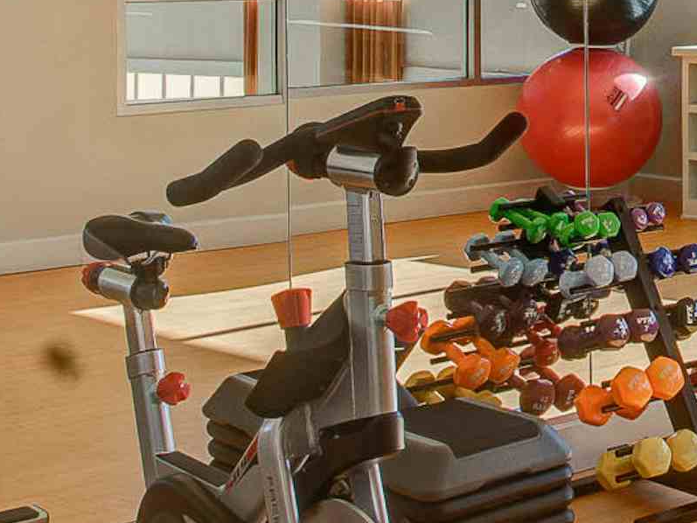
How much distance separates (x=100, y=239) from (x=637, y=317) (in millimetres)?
1387

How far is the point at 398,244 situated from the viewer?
160 inches

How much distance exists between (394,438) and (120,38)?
130cm

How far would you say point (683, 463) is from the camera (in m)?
4.00

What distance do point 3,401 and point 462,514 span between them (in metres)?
0.82

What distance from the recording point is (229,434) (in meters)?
3.76

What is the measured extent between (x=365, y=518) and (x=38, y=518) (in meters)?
1.24

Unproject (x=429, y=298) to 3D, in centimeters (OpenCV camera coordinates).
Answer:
(17, 8, 414)

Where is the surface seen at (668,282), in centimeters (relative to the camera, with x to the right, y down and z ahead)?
(78, 6, 480)

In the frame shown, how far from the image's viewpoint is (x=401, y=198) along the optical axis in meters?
4.04

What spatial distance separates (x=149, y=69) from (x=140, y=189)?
0.72ft

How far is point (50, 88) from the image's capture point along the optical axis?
12.0 ft

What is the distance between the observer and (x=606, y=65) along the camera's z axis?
4471 millimetres

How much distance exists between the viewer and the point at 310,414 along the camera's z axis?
2.73 m

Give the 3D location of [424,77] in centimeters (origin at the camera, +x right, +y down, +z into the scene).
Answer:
(16, -38, 413)

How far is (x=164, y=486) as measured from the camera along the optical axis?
9.86 ft

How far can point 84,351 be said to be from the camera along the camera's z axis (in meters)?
3.72
